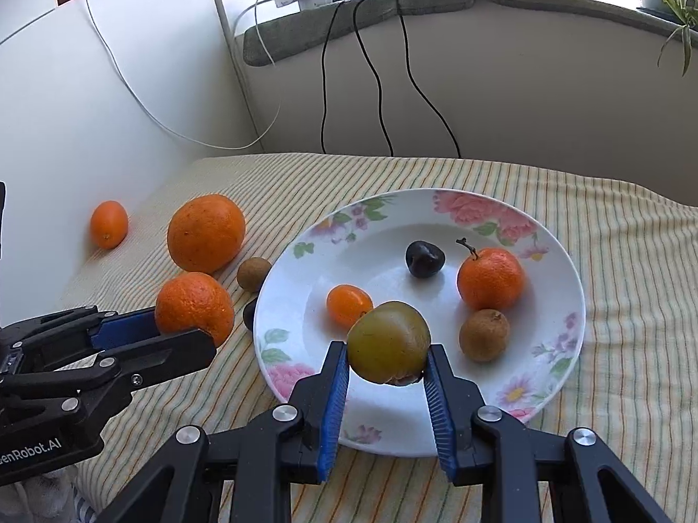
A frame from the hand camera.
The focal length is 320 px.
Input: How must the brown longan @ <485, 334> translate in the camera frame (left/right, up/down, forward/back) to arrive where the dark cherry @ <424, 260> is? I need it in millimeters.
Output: left by 23; up by 36; forward by 48
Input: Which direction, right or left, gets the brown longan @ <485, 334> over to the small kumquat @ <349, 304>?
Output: left
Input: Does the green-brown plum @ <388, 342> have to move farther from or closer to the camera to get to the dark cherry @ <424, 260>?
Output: farther
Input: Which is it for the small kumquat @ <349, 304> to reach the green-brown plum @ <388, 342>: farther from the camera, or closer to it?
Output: closer
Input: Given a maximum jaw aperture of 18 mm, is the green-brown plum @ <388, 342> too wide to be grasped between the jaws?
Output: yes
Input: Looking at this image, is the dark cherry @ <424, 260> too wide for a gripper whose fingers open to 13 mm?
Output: yes
